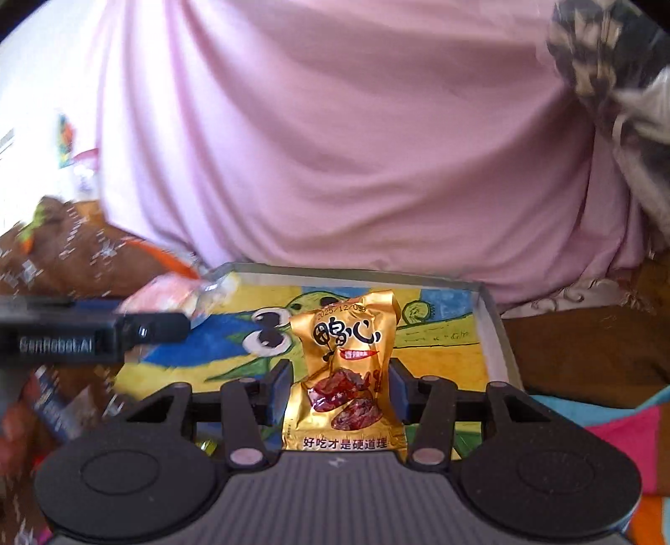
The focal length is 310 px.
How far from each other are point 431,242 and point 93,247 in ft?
1.459

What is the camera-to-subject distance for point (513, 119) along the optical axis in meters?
0.293

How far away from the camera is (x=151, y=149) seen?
0.376 metres

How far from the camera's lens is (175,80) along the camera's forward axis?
13.76 inches

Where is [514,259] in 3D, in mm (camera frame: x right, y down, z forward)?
(217, -37, 338)

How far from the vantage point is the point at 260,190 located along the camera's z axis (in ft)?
1.230

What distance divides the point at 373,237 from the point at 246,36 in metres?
0.347

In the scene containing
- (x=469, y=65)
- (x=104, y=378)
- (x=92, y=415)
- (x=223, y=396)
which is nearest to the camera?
(x=223, y=396)

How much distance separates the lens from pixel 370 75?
0.325 m

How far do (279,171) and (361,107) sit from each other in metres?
0.134

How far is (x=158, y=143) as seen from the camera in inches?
14.23

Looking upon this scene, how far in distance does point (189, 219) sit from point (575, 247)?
0.528 meters

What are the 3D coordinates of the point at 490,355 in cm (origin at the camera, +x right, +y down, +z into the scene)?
(15.6, 6.7, 28.5)

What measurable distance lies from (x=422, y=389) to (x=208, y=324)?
1.053 ft

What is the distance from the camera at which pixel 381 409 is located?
128mm

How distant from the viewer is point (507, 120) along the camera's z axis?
0.296 m

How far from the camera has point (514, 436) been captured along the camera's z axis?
5.7 centimetres

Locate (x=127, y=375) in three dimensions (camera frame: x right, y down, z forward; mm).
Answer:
(-206, 83, 244)

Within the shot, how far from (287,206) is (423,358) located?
0.240m

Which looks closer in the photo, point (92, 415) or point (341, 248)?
point (92, 415)

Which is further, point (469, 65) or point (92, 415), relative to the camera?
point (469, 65)

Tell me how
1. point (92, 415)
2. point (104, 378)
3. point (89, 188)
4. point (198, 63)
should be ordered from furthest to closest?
1. point (89, 188)
2. point (198, 63)
3. point (104, 378)
4. point (92, 415)

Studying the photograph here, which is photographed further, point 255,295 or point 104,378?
point 255,295
